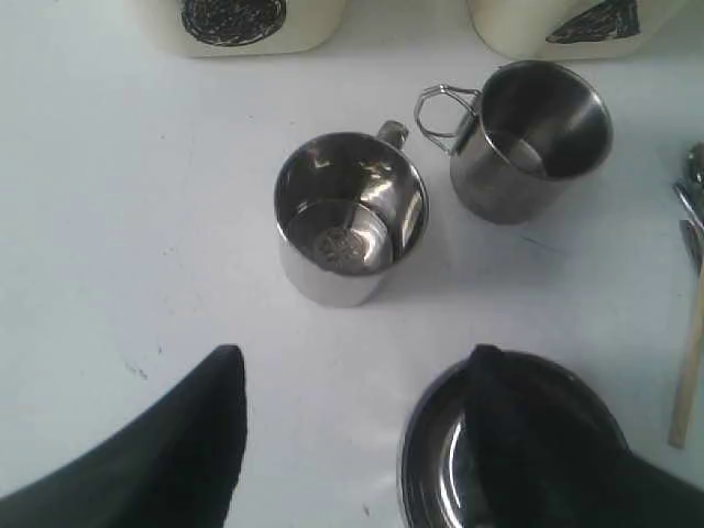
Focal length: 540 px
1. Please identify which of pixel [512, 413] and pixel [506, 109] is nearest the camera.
Pixel [512, 413].
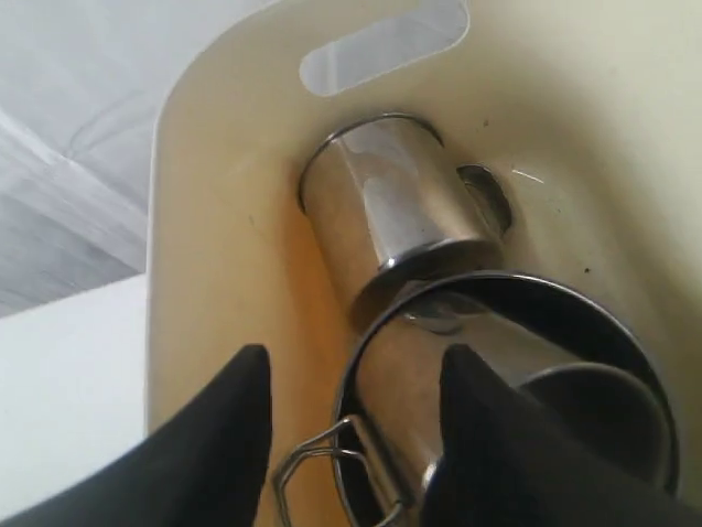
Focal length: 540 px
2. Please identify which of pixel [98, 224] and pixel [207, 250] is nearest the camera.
Pixel [207, 250].
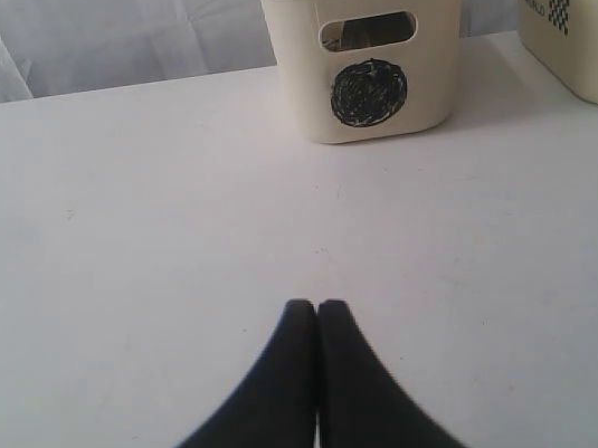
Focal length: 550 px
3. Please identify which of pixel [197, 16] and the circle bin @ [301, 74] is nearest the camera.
The circle bin @ [301, 74].
